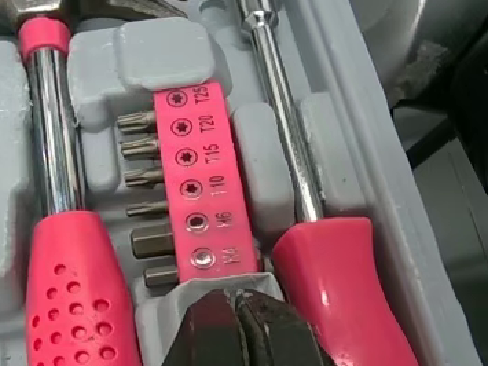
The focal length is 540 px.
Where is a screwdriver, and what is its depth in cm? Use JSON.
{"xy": [325, 259], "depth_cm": 10.1}
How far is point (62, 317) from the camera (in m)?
0.10
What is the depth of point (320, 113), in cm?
11.6
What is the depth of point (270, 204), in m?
0.11
